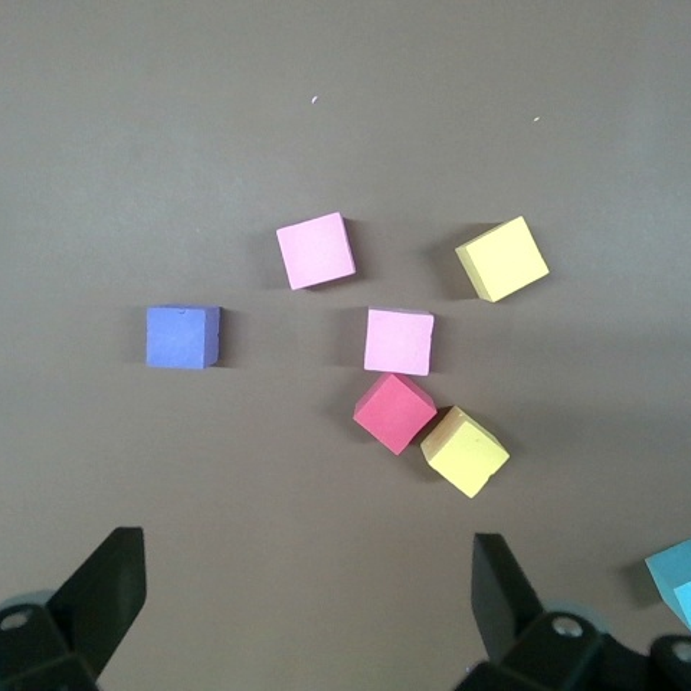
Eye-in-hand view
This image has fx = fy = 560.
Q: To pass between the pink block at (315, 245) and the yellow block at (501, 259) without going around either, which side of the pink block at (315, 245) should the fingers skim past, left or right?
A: right
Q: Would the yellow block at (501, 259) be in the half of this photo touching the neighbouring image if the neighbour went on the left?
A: no
